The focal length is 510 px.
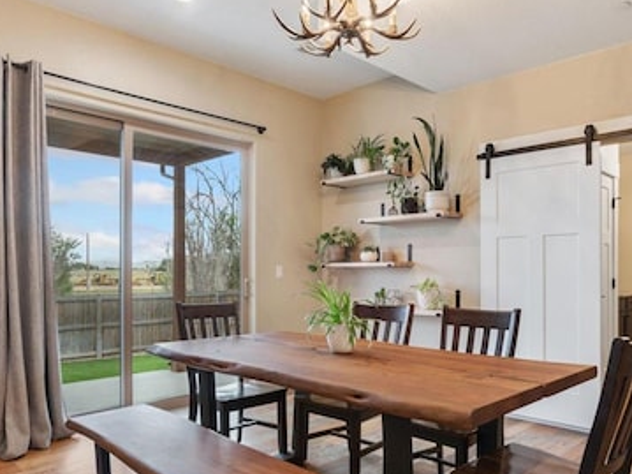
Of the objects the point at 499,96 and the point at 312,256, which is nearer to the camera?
the point at 499,96

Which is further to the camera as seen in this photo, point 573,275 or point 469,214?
point 469,214

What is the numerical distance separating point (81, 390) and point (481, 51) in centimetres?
388

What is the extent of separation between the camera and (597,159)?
11.9ft

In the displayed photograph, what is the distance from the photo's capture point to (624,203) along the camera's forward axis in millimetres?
6767

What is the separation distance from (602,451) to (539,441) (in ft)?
7.32

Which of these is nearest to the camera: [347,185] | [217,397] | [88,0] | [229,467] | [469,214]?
[229,467]

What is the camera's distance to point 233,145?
487 centimetres

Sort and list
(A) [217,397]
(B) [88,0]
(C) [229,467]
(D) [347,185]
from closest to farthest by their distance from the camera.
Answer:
(C) [229,467] < (A) [217,397] < (B) [88,0] < (D) [347,185]

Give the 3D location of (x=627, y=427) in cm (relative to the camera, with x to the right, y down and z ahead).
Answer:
(97, 59, 151)

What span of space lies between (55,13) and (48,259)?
5.64ft

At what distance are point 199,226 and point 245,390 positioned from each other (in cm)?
191

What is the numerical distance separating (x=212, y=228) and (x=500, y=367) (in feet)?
10.5

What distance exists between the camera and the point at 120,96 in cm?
401

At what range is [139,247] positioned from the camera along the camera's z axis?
4.14 metres

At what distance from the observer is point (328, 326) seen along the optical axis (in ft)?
7.99

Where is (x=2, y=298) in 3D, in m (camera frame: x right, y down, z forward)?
(-1.94, 0.40, 3.18)

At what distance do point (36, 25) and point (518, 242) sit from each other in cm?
377

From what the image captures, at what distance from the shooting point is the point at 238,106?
4794 millimetres

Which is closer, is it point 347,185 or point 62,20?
point 62,20

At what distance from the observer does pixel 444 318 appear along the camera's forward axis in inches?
112

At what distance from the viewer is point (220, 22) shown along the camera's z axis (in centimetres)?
388

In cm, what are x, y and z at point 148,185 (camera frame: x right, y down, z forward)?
(-137, -40, 430)
